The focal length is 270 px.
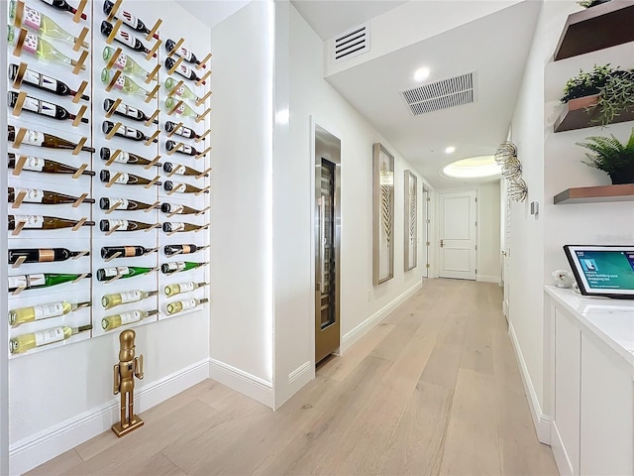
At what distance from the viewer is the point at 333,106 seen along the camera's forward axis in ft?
8.41

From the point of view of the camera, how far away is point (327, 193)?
250cm

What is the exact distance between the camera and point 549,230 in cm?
150

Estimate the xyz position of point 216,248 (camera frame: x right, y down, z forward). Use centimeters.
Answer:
(-81, 8, 217)

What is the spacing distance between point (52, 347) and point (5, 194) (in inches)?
48.8

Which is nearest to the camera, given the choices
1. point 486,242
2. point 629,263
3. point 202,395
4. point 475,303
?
point 629,263

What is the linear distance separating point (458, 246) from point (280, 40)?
7.03 meters

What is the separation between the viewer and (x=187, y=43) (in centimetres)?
205

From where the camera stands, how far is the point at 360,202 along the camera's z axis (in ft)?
10.0

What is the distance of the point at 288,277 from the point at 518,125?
2561 mm

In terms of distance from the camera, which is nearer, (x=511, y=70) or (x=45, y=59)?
(x=45, y=59)

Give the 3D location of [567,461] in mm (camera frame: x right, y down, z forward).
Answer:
(1135, 1013, 1223)

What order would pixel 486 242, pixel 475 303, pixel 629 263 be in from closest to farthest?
pixel 629 263
pixel 475 303
pixel 486 242

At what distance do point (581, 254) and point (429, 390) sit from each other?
1.34m

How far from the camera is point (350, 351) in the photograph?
2.73 m

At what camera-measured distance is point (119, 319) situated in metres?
1.61

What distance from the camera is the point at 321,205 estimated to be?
92.2 inches

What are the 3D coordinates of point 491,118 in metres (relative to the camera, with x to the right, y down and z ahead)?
(2.02, -1.38, 3.12)

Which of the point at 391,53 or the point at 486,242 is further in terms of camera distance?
the point at 486,242

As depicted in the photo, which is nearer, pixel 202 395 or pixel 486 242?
pixel 202 395

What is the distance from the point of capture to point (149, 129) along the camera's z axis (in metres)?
1.82

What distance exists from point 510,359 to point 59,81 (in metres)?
3.86

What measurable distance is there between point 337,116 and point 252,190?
1265 millimetres
